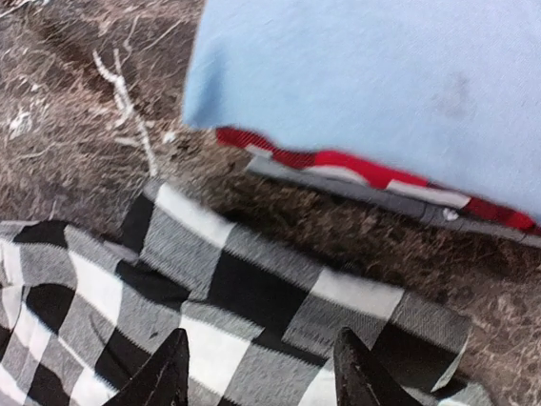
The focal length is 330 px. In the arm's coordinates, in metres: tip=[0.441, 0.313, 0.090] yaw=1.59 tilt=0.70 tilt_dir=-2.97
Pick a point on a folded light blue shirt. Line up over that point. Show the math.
Folded light blue shirt: at (393, 63)
Spot straight below the gripper: (281, 308)
Gap right in the picture ≈ 0.036 m
Gap up in the picture ≈ 0.068 m
Picture right, in the arm's axes = (cos(yaw), sin(yaw)) = (cos(1.59), sin(1.59)) = (-0.019, 1.000)
Picture up, in the arm's axes = (-sin(yaw), cos(yaw)) = (-1.000, -0.019)
Move = gap right * picture right + gap up * picture up = 0.036 * (-0.019, 1.000) + 0.068 * (-1.000, -0.019) = (-0.069, 0.035) m
Target = tip + move = (0.441, 0.313) + (-0.069, 0.035) = (0.372, 0.348) m
Distance to move = sqrt((-0.069)^2 + 0.035^2) = 0.077 m
Lined up already (within 0.02 m)? 0.077 >= 0.02, so no
